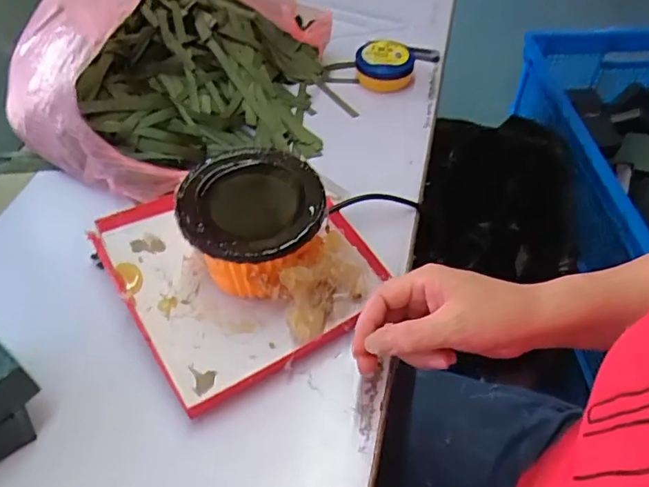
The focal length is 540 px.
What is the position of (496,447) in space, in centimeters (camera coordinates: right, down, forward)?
(16.5, 19.6, 50.9)

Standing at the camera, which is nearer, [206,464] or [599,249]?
[206,464]

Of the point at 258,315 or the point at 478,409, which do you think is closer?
the point at 258,315

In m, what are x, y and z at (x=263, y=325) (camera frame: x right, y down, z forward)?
(-0.050, 0.068, 0.449)

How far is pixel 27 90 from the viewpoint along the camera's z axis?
0.572 meters

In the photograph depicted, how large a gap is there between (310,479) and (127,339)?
0.173m

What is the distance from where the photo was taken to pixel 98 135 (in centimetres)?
52.2

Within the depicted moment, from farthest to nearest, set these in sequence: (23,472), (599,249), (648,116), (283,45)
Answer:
(648,116)
(599,249)
(283,45)
(23,472)

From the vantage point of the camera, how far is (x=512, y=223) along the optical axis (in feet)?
3.742

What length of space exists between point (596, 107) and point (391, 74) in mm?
898

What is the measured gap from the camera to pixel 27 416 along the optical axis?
40.0 centimetres

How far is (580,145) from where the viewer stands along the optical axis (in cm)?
107.9

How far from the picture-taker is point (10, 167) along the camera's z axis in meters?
0.588

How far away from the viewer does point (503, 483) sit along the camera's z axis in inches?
19.33

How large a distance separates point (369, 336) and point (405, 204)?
19.3 centimetres

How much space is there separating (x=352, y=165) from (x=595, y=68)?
90.6cm

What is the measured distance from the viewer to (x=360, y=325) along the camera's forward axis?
376 mm

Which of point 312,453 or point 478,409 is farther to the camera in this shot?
point 478,409

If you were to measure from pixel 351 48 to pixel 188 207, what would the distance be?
478 mm

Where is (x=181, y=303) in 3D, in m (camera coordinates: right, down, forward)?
(-0.118, 0.050, 0.455)

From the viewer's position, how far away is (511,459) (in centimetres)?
49.7

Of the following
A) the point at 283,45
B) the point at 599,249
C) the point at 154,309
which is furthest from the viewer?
the point at 599,249

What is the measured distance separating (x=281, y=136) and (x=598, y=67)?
1009mm
